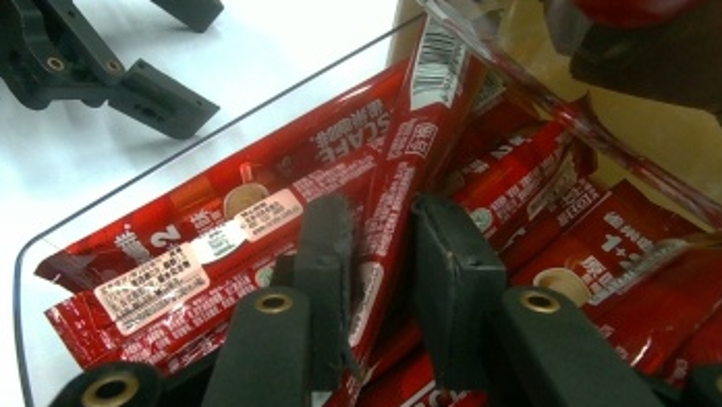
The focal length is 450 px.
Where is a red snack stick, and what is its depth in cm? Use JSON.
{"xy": [345, 121], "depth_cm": 12.8}
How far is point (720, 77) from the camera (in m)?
0.066
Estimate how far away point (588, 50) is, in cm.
7.5
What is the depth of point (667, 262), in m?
0.108
